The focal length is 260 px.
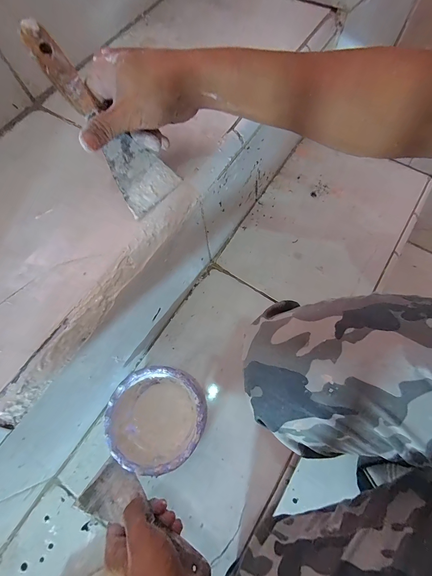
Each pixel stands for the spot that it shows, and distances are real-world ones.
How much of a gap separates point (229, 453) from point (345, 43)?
0.68 metres

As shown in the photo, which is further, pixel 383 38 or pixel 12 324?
pixel 383 38

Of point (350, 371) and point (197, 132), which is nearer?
point (350, 371)

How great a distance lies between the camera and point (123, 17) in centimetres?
41.0

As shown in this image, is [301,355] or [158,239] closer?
[301,355]

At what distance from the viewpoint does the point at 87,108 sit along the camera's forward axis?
254 millimetres

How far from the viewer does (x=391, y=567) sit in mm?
254

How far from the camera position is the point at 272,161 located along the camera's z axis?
1.713 feet

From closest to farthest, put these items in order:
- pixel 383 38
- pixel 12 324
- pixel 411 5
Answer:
1. pixel 12 324
2. pixel 411 5
3. pixel 383 38

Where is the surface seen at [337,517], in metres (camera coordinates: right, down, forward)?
(0.140, 0.264, 0.305)

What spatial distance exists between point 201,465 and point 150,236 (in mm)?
322

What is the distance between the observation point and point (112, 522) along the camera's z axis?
1.020 ft

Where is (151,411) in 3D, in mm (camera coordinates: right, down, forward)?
(-96, 184, 396)

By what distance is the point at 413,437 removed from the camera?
0.24 metres

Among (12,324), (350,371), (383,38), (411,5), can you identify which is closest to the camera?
(350,371)

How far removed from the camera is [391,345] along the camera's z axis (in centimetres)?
23.3

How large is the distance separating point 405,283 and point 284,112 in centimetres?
57.0

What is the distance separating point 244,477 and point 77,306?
1.065ft

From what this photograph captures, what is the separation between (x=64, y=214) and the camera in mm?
304

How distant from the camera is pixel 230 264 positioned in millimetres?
489

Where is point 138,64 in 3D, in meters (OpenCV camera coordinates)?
(-0.068, -0.197, 0.234)

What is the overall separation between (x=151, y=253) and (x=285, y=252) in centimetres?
28.4

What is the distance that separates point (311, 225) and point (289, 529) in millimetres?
460
